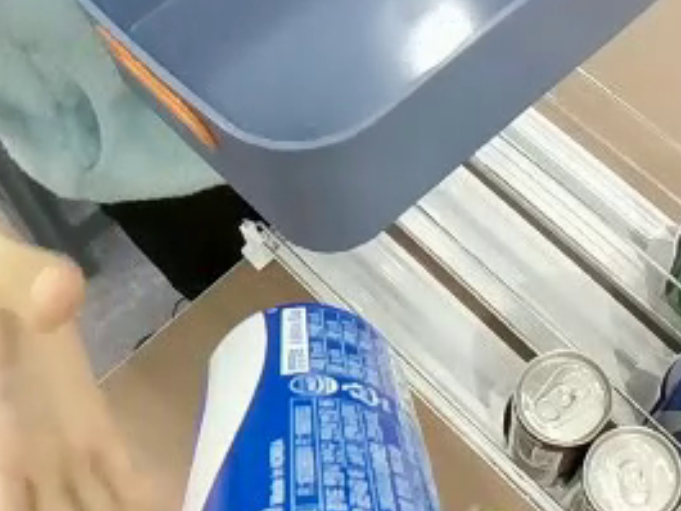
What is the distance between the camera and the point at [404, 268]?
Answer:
About 631 millimetres
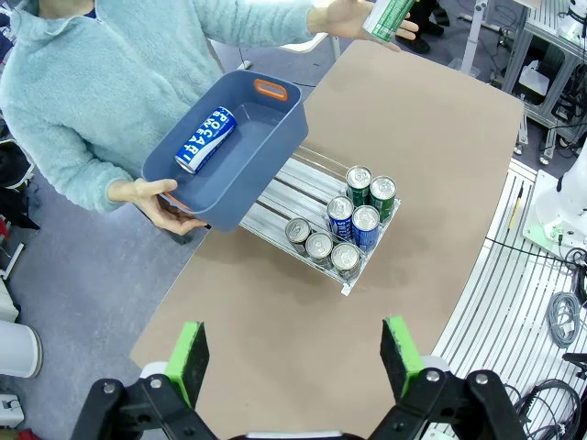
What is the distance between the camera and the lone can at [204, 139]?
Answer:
About 612 millimetres
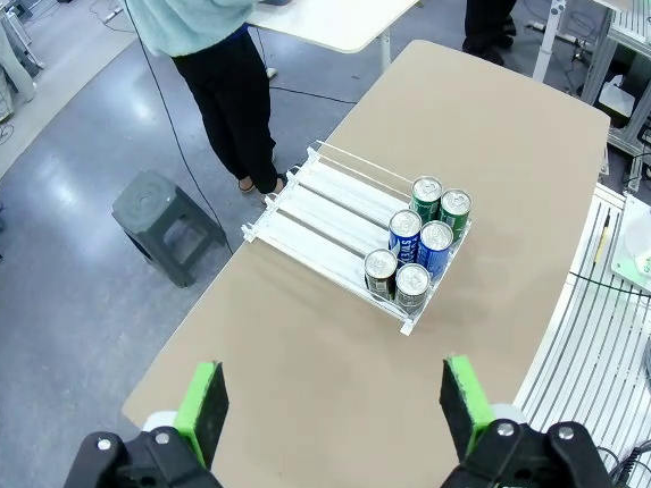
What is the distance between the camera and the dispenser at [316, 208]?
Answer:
About 827 millimetres
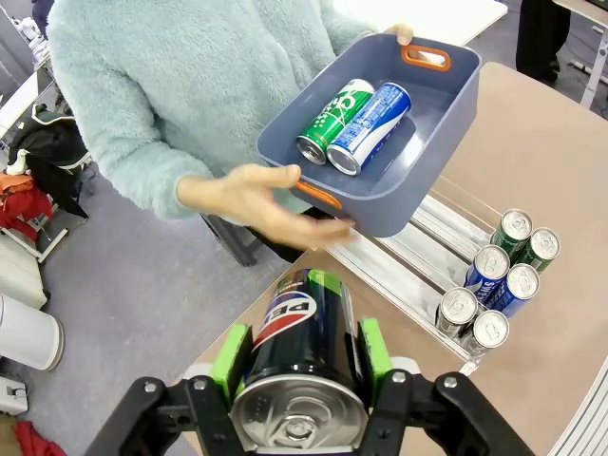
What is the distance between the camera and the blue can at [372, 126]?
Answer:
About 401 millimetres
